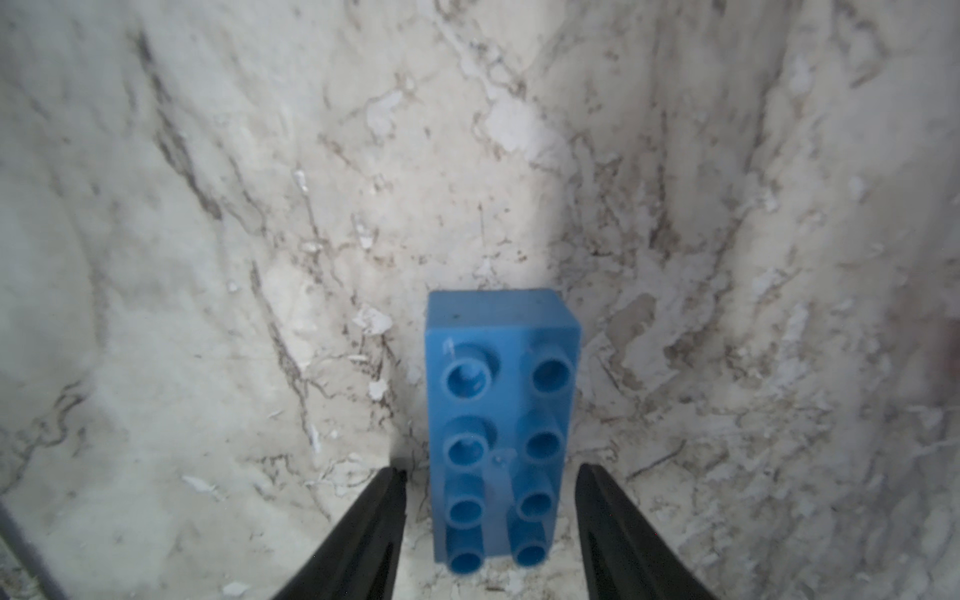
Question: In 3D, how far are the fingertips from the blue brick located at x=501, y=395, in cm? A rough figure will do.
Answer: Approximately 4 cm.

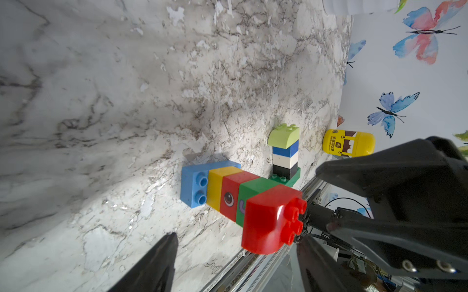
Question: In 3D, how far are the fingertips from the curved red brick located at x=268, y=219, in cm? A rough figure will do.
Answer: Approximately 2 cm.

